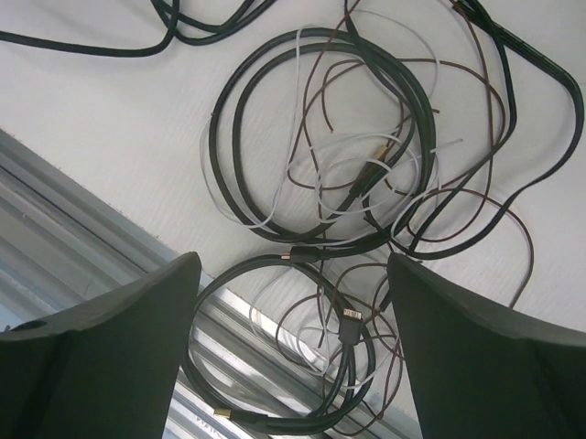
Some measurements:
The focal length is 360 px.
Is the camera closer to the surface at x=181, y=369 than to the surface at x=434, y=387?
No.
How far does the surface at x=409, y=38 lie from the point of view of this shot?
Roughly 0.245 metres.
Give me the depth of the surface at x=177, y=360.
Roughly 0.124 metres.
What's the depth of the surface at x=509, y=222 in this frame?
Roughly 0.242 metres.
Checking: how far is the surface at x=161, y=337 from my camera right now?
Roughly 0.110 metres.
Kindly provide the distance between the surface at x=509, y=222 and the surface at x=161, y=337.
Roughly 0.232 metres.
